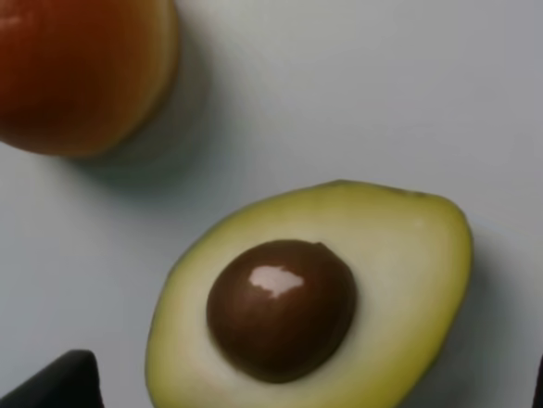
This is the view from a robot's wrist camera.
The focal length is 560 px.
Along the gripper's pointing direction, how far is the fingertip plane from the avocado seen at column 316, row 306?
19 millimetres.
